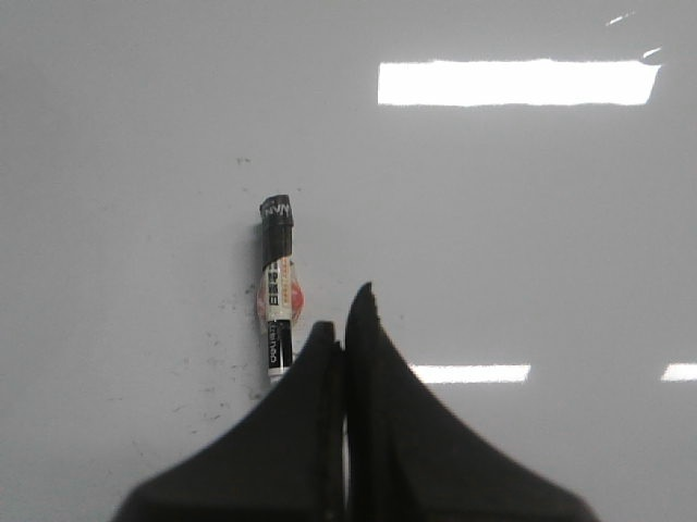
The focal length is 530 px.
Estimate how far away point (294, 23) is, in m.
0.41
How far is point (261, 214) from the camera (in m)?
0.35
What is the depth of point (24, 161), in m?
0.37
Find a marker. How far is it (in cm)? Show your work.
Position in the image: (279, 298)
Opposite edges: (259, 288), (300, 288)
Span in pixels = 300 − 259 = 41 px
True span ≈ 2.6 cm
Distance = focal length × true span ÷ span in pixels = 530 × 2.6 ÷ 41 = 33.6 cm
